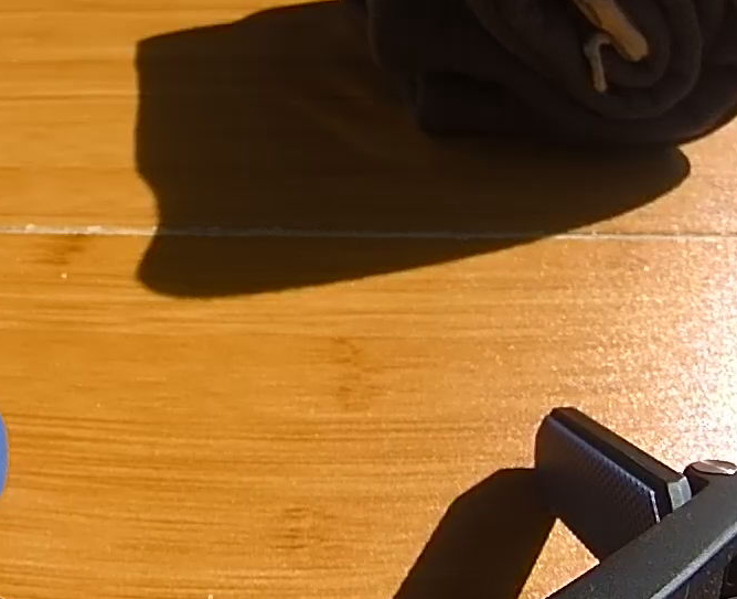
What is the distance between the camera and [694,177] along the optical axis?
23.8 cm

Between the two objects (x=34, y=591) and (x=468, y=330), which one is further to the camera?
(x=468, y=330)

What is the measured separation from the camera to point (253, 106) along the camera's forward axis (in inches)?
9.59

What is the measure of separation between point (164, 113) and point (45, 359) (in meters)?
0.099

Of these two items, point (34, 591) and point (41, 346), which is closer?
point (34, 591)

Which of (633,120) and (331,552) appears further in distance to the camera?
(633,120)

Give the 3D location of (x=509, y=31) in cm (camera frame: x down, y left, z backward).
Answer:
(-6.9, -3.8, -20.7)

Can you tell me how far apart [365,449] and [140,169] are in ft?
0.348

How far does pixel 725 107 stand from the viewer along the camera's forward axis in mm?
232

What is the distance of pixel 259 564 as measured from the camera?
14.3 cm

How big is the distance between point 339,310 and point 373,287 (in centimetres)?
1.1

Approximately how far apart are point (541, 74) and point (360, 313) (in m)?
0.088

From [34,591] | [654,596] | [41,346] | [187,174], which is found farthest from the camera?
[187,174]

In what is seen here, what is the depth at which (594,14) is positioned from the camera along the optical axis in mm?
208

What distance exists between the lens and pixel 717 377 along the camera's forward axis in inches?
7.19

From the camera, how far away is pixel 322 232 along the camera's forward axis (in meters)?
0.207

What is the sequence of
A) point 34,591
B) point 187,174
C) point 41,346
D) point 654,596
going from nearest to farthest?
point 654,596, point 34,591, point 41,346, point 187,174

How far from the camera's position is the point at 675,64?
219 mm

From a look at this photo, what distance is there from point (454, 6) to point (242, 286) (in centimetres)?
10.0

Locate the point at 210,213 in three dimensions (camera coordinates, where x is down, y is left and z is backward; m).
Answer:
(-0.022, 0.040, -0.208)

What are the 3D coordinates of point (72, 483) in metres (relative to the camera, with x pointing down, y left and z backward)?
(0.036, 0.056, -0.149)

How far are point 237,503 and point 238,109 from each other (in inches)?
5.22

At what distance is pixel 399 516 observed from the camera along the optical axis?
0.152m
